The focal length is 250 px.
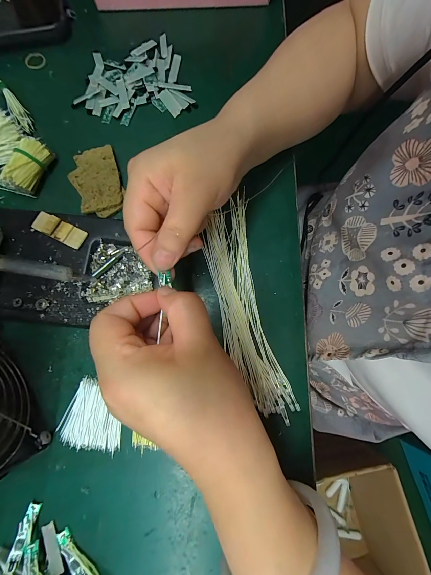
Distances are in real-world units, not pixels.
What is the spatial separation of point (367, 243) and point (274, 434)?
16.7cm

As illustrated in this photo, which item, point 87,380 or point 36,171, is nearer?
point 87,380

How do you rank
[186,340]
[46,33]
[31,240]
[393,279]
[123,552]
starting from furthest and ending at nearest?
[46,33], [31,240], [123,552], [393,279], [186,340]

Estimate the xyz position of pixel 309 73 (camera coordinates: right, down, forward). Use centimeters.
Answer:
(7.7, -17.5, 20.3)

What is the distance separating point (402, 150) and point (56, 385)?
1.058 feet

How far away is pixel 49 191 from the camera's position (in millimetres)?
259

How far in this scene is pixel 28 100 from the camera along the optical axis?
28.1cm

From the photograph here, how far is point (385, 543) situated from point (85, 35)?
1.391 meters

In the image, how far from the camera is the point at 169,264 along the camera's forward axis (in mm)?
166

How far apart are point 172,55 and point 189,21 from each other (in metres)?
0.067

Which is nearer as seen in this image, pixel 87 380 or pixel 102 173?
pixel 87 380

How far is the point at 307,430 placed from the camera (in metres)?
0.210

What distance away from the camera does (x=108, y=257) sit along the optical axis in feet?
0.766

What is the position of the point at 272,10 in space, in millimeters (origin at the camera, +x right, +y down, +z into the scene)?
(71, -342, 306)

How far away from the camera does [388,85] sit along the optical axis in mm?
227

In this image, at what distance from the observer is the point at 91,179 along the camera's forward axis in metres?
0.248

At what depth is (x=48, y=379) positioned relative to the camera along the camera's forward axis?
22.0 centimetres

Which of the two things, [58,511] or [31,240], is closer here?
[58,511]

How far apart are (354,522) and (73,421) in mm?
1068

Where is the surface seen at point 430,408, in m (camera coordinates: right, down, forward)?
(0.146, 0.082, 0.168)

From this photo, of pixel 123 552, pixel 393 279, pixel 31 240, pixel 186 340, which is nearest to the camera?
pixel 186 340

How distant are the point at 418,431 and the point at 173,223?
0.718 feet

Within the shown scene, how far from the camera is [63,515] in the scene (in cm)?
20.0
